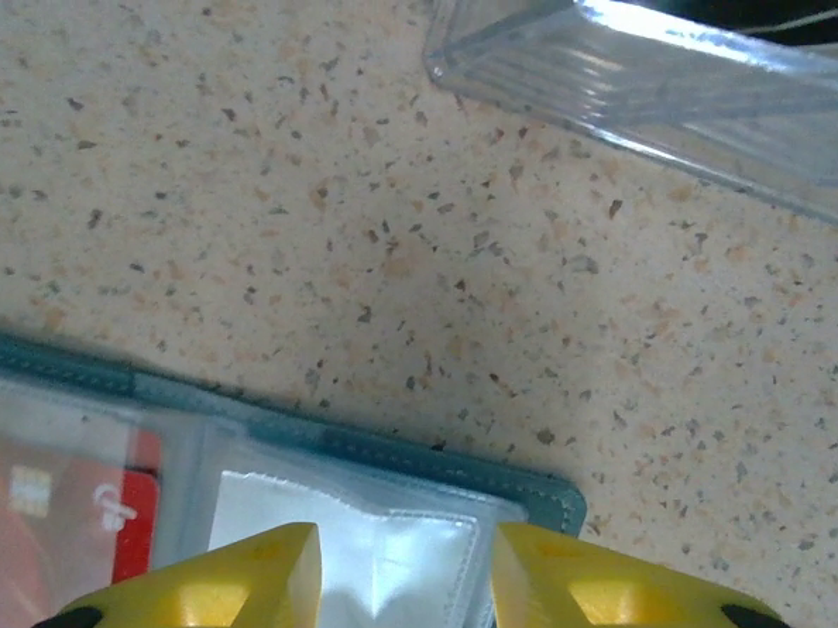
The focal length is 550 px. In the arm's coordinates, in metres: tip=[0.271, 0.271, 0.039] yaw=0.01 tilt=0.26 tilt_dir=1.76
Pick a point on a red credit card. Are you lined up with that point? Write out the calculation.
Red credit card: at (45, 525)
Going straight down, the gripper lands at: (409, 484)
Error right in the picture ≈ -0.079 m
Error up in the picture ≈ -0.008 m
Picture right, in the arm's axes = (cos(yaw), sin(yaw)) = (cos(0.01), sin(0.01)) = (1.000, 0.010)
Picture up, in the arm's axes = (-sin(yaw), cos(yaw)) = (-0.010, 1.000)
Move = error right * picture right + error up * picture up = -0.079 * (1.000, 0.010) + (-0.008) * (-0.010, 1.000) = (-0.079, -0.009) m
Goal = tip + move = (0.271, 0.271) + (-0.079, -0.009) = (0.192, 0.262) m
Distance to move = sqrt((-0.079)^2 + (-0.009)^2) = 0.080 m
Lined up (within 0.02 m)? 0.080 >= 0.02, so no
